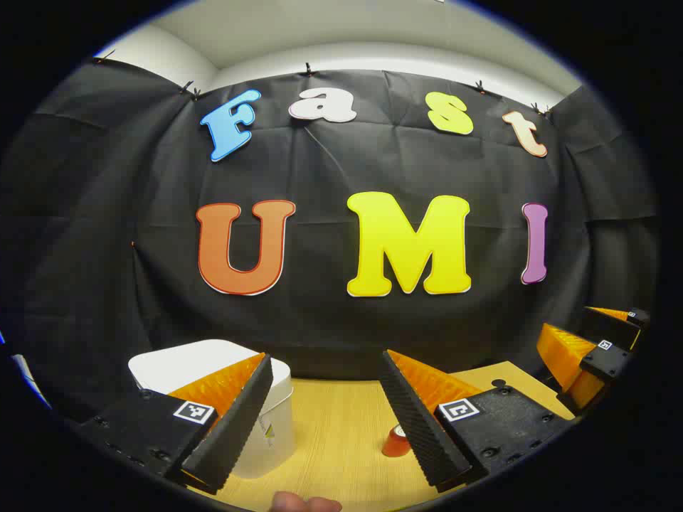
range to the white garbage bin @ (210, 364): 252 mm
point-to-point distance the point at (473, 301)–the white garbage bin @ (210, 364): 626 mm
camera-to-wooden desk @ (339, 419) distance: 420 mm
